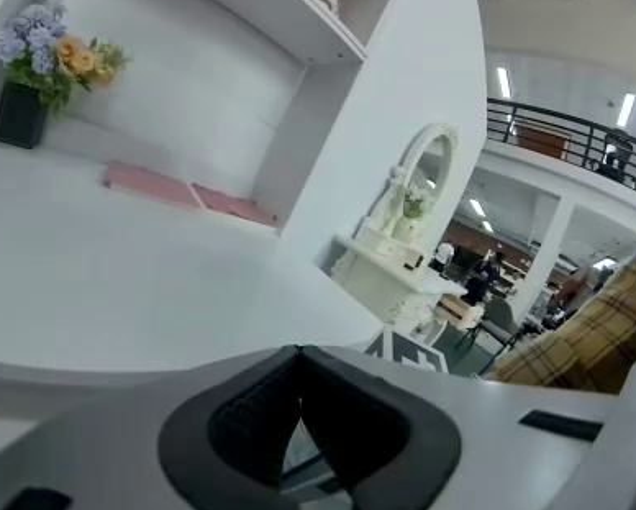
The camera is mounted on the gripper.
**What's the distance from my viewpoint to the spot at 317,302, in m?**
0.381 meters from the camera.

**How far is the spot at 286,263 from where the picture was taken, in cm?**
I'd say 48.1 centimeters.

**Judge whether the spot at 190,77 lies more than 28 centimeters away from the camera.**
yes

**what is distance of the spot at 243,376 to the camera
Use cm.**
8.2 centimeters, roughly.

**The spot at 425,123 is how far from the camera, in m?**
1.199 meters, roughly.

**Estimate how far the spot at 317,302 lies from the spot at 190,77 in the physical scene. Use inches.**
Looks like 24.1 inches.

